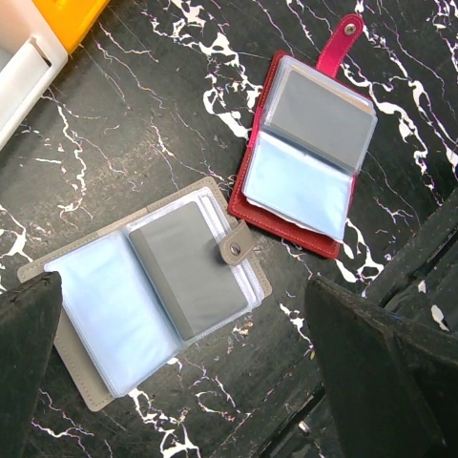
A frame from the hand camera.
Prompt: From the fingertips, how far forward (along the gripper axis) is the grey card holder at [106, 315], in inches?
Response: About 1.8 in.

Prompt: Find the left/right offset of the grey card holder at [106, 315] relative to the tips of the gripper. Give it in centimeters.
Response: Left 5.0 cm.

